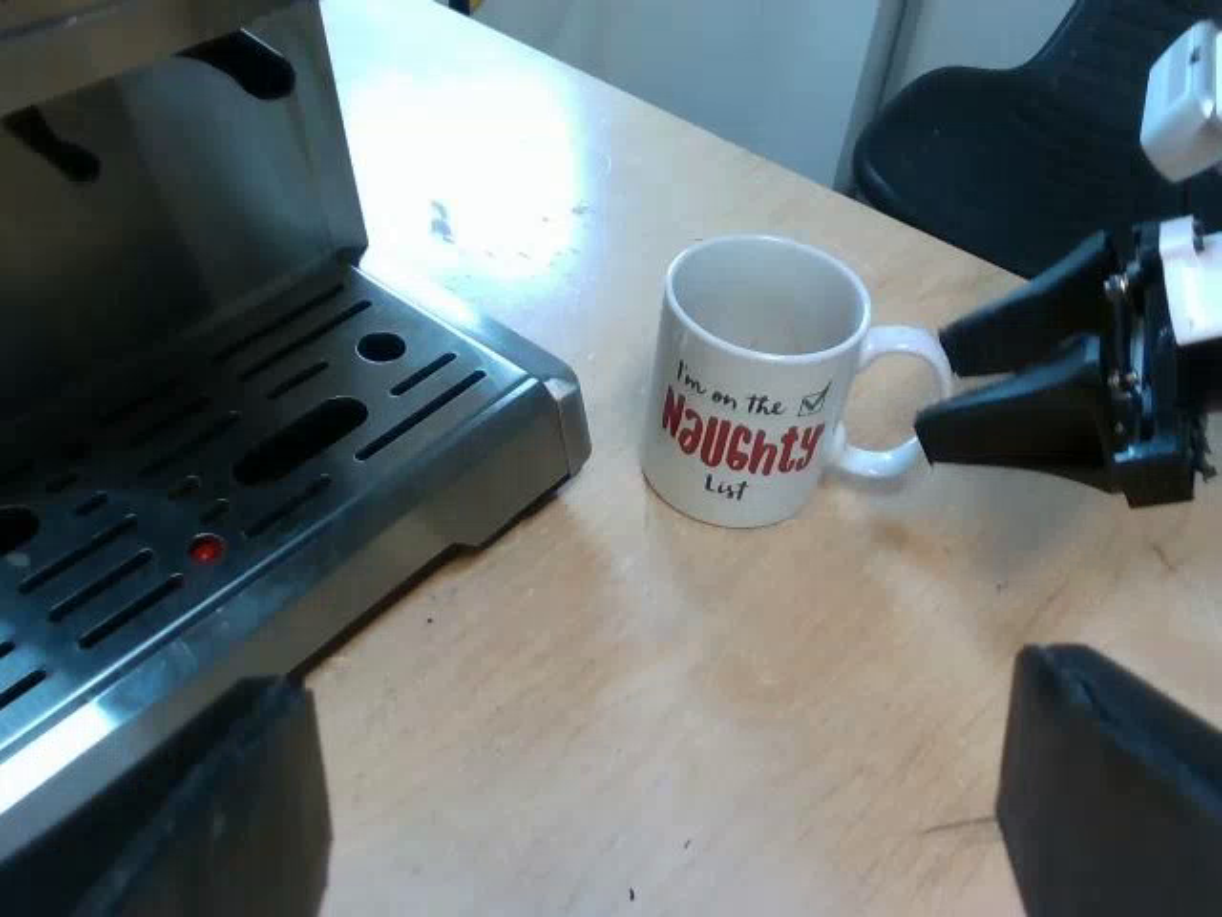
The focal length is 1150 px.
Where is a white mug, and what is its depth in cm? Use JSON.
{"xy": [749, 383], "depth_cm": 41.9}
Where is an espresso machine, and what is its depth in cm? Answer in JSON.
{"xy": [182, 268], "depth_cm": 43.1}
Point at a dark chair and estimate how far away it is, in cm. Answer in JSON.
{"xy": [993, 134], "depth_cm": 113.0}
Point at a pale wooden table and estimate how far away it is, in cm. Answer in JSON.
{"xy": [764, 688], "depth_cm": 43.2}
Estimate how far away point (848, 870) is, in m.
0.38
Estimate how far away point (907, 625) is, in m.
0.46
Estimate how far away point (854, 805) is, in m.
0.40
